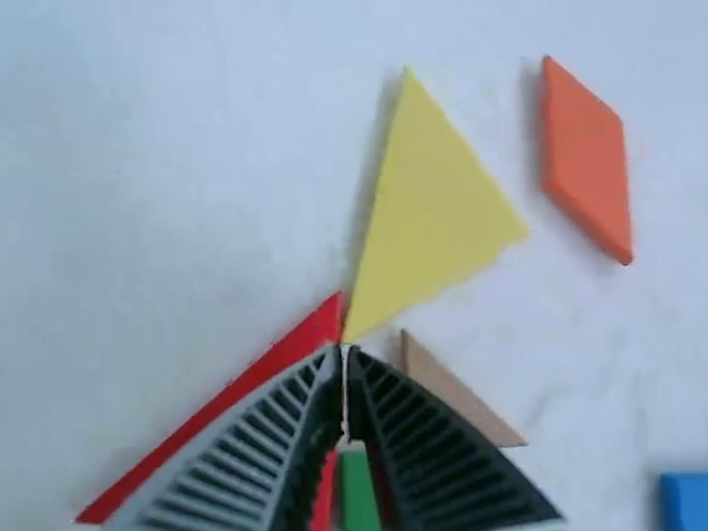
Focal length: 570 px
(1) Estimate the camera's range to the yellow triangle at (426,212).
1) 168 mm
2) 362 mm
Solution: 1
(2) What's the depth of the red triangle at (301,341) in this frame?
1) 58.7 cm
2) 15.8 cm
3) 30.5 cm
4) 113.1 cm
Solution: 2
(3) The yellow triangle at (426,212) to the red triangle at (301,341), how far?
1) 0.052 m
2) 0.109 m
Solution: 1
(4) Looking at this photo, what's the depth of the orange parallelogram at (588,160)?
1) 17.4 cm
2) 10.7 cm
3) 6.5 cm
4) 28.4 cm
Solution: 1
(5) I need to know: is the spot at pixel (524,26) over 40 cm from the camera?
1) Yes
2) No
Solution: 2
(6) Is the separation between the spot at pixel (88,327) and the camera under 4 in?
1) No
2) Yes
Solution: 1
